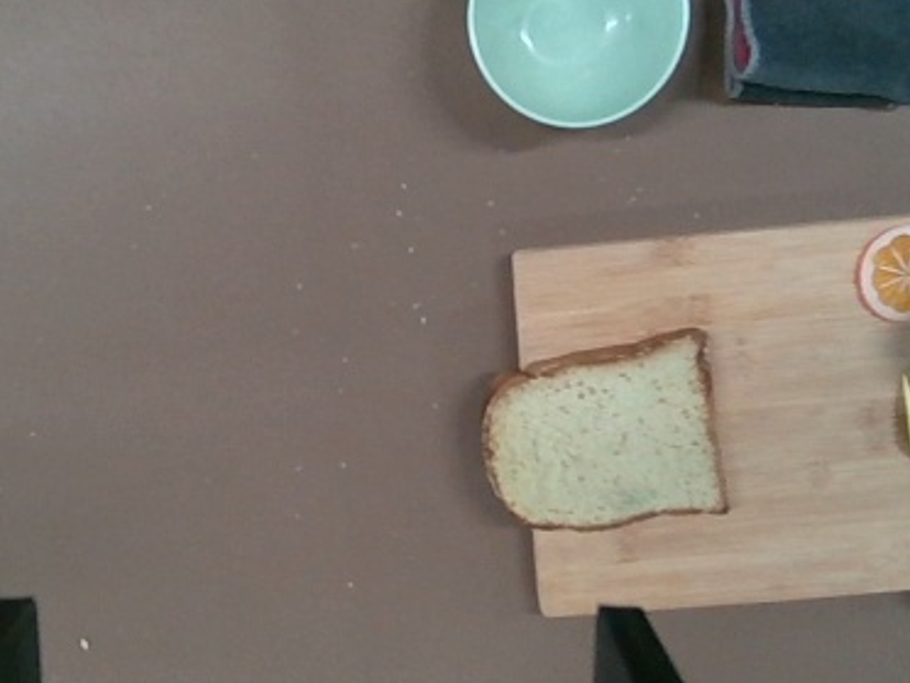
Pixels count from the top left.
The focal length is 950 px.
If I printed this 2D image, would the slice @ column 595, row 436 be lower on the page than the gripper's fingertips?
no
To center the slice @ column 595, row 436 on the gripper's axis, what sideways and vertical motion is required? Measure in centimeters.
14.1 centimeters right / 8.1 centimeters down
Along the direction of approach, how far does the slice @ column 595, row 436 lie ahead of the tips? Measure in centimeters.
about 40.3 centimeters
